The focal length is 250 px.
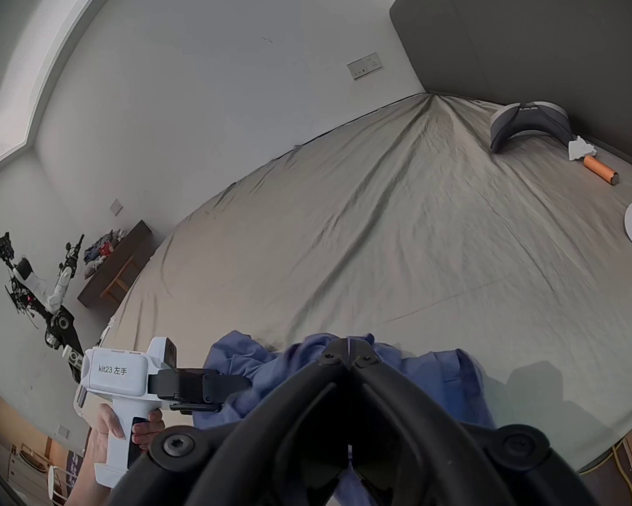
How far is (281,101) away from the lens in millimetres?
1219

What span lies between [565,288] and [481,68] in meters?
0.648

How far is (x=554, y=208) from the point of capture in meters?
0.216

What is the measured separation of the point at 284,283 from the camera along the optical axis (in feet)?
1.451

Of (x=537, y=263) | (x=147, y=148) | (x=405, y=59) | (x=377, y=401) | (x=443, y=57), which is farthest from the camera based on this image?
(x=147, y=148)

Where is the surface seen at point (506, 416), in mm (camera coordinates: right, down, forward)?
(147, 138, 131)

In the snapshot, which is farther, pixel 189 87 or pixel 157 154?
pixel 157 154

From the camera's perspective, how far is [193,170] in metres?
1.511

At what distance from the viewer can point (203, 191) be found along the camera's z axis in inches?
63.49

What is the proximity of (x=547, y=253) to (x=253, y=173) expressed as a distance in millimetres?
1509

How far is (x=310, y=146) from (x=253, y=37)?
2.387 ft

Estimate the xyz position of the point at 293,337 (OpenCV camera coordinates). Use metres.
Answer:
(-0.033, 0.119, 0.336)

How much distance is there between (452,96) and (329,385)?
109.5 centimetres

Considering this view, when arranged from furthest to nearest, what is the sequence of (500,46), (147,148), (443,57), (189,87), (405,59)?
(147,148) → (189,87) → (405,59) → (443,57) → (500,46)

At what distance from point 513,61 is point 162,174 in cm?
198.3

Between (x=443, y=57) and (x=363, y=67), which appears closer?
(x=443, y=57)

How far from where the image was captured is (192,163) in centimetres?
148.1

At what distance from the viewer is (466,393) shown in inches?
5.66

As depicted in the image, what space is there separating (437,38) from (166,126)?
1601 millimetres

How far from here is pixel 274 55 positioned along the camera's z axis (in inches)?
41.39

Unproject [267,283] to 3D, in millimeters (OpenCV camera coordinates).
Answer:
(-94, 59, 472)

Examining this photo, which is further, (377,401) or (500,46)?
(500,46)

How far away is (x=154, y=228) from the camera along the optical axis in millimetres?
1832
